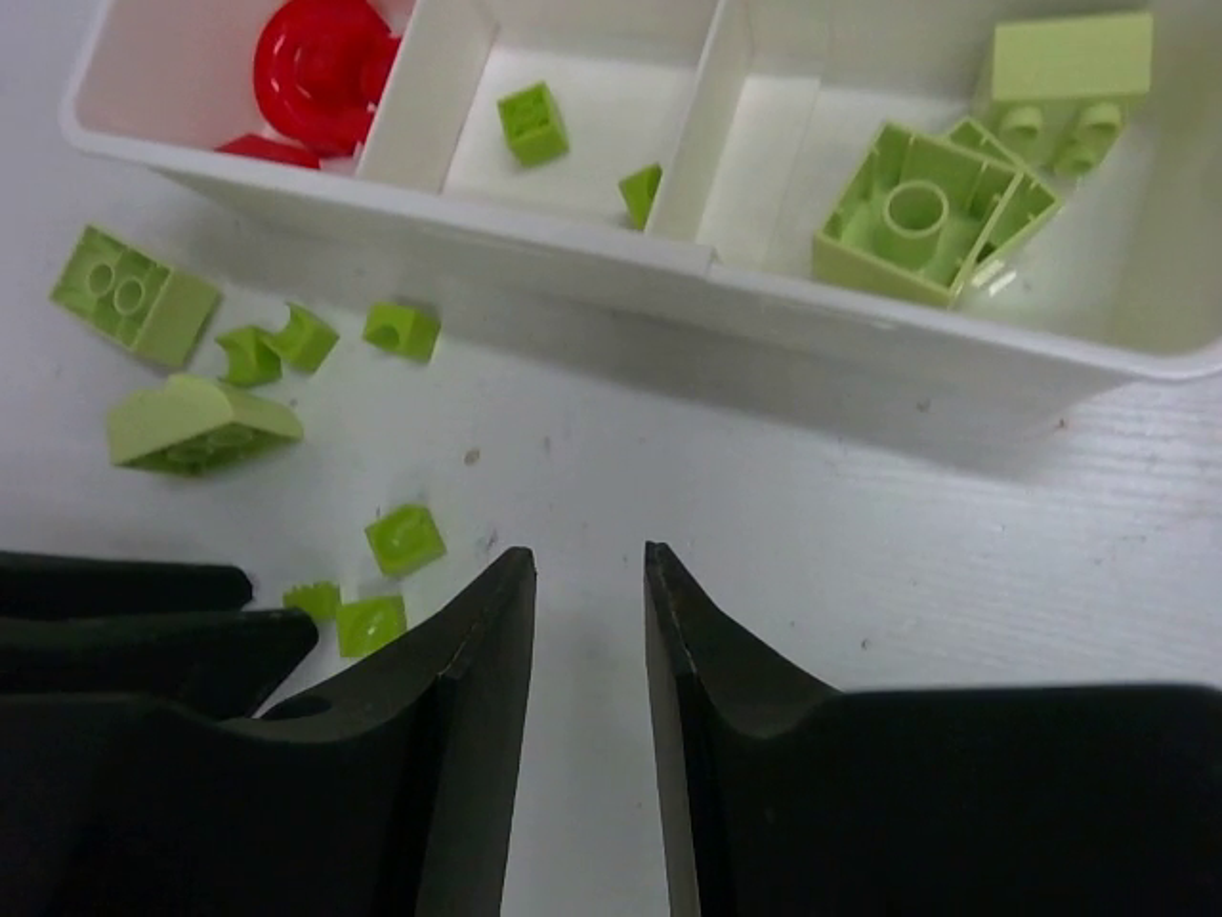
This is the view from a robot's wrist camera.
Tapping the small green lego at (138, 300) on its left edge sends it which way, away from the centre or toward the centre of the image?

Toward the centre

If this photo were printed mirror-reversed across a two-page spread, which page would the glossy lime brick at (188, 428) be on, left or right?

Right

